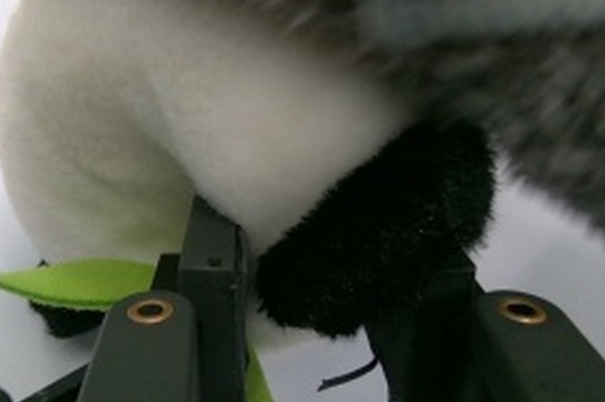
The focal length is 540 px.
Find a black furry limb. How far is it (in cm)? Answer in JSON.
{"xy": [388, 223], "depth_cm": 7.6}
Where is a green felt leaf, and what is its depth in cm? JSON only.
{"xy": [68, 280], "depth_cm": 10.8}
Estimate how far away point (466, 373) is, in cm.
7.6
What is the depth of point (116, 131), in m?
0.093
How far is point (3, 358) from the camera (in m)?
0.149
